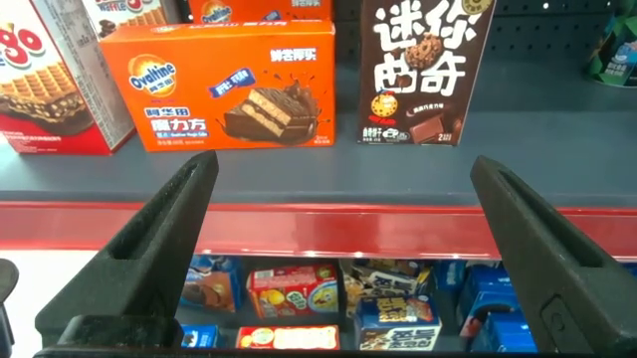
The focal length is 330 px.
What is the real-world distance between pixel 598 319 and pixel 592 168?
0.963 feet

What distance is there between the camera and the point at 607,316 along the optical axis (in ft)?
0.230

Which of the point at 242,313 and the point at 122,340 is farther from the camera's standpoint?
the point at 242,313

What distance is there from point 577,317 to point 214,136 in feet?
1.018

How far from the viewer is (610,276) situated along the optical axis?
79 mm

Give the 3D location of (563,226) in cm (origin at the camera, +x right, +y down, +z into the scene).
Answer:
(7.2, 1.2, 9.3)

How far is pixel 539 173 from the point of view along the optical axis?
0.287m

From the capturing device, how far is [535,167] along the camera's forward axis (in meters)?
0.292

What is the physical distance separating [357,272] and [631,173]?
359 mm

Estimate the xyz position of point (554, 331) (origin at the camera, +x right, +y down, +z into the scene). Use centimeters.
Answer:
(6.3, 3.9, 8.5)

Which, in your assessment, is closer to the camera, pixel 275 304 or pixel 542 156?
pixel 542 156

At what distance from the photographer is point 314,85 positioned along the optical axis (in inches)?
11.60

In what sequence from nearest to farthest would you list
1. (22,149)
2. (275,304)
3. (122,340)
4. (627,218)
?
(122,340) < (627,218) < (22,149) < (275,304)

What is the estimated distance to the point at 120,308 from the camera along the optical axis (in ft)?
0.214

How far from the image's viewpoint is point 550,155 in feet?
0.998

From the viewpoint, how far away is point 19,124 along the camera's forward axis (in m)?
0.317

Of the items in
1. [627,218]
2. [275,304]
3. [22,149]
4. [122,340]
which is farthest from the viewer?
[275,304]

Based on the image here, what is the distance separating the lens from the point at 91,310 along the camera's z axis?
0.064 m

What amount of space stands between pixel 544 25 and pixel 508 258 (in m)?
0.473

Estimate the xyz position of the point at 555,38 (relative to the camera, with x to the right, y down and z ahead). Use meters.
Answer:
(0.327, -0.200, 0.437)

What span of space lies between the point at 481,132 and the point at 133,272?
0.340m

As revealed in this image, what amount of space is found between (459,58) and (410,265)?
354 mm

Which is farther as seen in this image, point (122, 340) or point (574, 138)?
point (574, 138)
